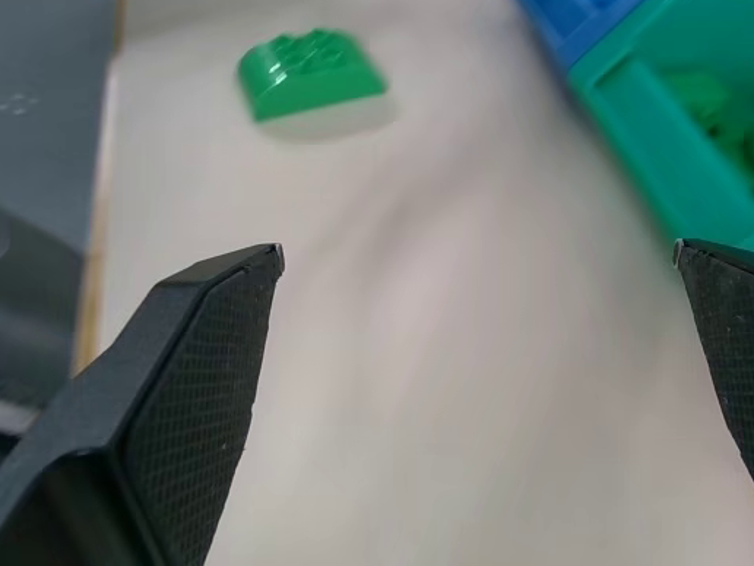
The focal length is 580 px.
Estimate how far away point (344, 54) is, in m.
0.255
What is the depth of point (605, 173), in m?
0.244
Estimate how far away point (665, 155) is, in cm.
20.1
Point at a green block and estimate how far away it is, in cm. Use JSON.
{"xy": [314, 69], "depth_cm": 24.7}
